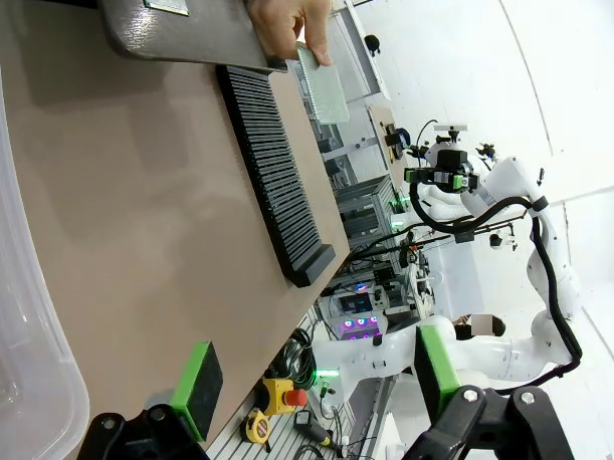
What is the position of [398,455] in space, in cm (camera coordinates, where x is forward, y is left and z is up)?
(114.4, -34.2, -83.6)

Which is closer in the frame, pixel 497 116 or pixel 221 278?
pixel 221 278

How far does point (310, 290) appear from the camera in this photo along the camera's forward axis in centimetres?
77.5

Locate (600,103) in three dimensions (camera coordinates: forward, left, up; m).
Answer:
(2.862, -3.186, 1.396)

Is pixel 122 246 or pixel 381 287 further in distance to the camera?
pixel 381 287

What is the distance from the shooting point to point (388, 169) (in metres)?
2.337

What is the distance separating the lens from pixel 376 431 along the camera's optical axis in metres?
1.138

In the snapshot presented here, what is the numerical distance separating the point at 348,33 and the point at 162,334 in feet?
12.616

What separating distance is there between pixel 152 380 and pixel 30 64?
1.229ft

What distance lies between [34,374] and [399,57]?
13.467 ft

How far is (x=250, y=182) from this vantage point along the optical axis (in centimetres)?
66.5

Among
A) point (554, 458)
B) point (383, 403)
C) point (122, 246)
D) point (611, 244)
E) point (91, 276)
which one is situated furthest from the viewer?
point (611, 244)

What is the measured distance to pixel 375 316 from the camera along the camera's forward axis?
2.773 meters

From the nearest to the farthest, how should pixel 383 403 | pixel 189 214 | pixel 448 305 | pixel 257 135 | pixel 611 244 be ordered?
pixel 189 214, pixel 257 135, pixel 383 403, pixel 448 305, pixel 611 244

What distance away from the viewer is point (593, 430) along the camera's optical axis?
1751mm

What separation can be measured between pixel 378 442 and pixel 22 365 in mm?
1159

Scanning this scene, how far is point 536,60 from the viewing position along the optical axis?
9.969 feet

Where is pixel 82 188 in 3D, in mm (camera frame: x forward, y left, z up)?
(335, 237, 46)

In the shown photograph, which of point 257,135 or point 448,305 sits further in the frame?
point 448,305

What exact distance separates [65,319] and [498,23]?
4.244 m

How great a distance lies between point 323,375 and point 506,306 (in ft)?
13.239

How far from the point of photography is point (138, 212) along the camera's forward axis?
15.83 inches

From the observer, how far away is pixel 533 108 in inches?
127.43
